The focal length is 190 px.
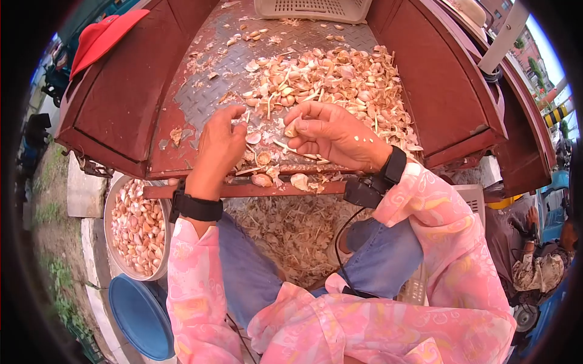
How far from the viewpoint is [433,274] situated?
0.217m

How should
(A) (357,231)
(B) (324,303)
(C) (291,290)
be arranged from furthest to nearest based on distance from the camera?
1. (A) (357,231)
2. (C) (291,290)
3. (B) (324,303)

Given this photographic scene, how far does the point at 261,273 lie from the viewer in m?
0.376

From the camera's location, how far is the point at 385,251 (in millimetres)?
321

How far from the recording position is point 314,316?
0.237 metres

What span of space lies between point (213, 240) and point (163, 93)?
389mm

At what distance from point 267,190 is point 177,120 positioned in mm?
262

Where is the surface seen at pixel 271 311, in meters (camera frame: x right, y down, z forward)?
(-0.060, 0.273, 0.340)

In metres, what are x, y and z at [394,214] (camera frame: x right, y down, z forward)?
(0.137, 0.041, 0.241)

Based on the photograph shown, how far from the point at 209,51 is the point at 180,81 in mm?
131

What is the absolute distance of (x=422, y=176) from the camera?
0.208 meters

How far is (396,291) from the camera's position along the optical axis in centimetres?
32.2

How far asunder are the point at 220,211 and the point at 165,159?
0.210 m

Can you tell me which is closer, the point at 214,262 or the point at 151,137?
the point at 214,262

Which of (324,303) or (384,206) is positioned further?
(324,303)

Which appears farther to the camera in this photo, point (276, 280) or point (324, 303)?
point (276, 280)

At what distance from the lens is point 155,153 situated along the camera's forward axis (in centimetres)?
31.2

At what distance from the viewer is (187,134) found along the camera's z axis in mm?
332

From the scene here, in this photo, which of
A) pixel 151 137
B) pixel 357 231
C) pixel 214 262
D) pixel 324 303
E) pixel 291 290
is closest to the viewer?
pixel 214 262

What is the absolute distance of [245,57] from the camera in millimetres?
392

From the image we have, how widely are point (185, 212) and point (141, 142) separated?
235 mm

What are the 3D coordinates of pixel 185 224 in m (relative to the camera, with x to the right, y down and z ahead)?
(-0.133, 0.045, 0.189)

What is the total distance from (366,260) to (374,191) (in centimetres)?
18.4
